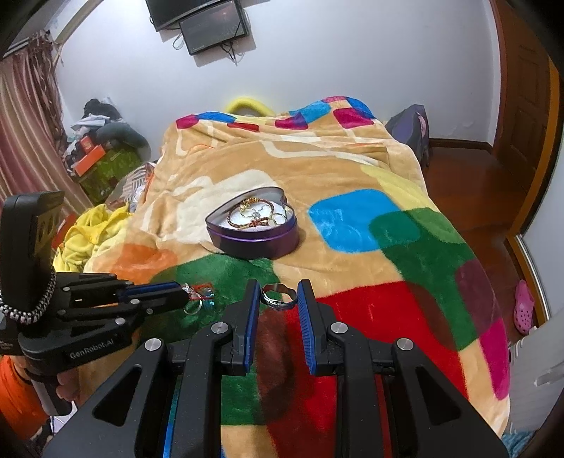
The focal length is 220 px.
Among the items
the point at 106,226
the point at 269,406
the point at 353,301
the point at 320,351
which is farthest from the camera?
the point at 106,226

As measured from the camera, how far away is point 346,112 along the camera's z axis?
0.59 metres

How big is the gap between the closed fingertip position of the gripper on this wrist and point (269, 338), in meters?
0.05

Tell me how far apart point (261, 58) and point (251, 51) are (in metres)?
0.09

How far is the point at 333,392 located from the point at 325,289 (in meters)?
0.08

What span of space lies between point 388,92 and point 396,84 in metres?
0.09

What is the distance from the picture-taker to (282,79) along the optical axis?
113.7 centimetres

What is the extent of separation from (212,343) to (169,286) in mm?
120

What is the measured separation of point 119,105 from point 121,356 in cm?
197.0

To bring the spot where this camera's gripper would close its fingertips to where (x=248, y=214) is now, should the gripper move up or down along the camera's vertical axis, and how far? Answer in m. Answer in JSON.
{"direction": "up", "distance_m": 0.059}

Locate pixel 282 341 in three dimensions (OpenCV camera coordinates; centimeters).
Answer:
(0.6, 8.3, 15.1)

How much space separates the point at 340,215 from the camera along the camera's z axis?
0.24 meters

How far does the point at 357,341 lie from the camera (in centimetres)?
6.8

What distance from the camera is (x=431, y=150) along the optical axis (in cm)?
126.0

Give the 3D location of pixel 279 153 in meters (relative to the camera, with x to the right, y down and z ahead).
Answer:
(0.008, -0.142, 0.372)

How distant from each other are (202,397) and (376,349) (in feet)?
0.20

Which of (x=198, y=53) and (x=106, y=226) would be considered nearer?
(x=106, y=226)

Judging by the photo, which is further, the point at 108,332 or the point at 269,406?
the point at 269,406

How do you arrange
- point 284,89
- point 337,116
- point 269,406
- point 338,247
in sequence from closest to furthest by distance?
point 269,406 → point 338,247 → point 337,116 → point 284,89

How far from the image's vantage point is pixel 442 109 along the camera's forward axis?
1044mm

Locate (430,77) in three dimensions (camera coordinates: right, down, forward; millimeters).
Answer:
(1059, -1059, 898)

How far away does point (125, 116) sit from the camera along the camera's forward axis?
1309 mm

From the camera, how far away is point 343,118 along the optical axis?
1.949 feet

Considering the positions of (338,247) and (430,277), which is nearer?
(430,277)

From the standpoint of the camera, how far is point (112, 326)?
95 millimetres

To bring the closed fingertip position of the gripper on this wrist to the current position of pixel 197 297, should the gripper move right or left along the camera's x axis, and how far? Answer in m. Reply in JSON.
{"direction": "left", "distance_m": 0.068}

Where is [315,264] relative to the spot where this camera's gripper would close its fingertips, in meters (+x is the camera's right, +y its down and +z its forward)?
(0.036, -0.008, 0.066)
